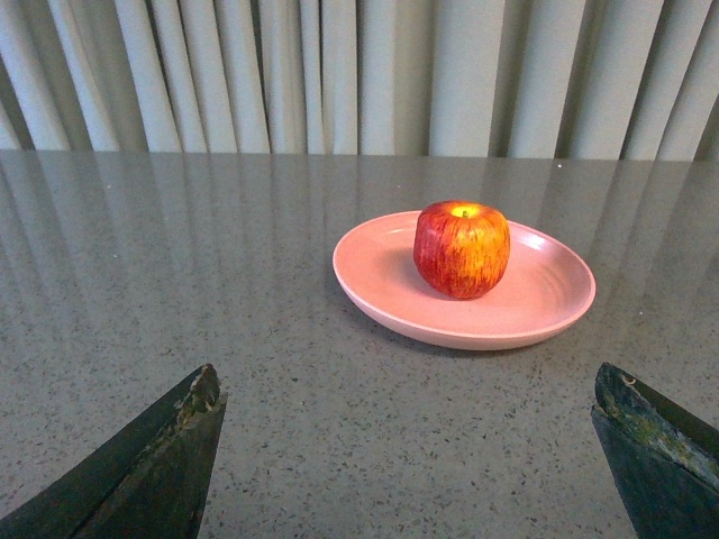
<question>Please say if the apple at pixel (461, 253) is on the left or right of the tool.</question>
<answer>Looks like right.</answer>
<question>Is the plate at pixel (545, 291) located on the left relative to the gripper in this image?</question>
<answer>no</answer>
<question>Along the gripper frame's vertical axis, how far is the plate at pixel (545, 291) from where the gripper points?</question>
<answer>Shift 111 mm down.</answer>
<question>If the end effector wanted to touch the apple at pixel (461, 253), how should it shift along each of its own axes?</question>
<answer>Shift 58 mm right, 64 mm down and 184 mm forward.</answer>
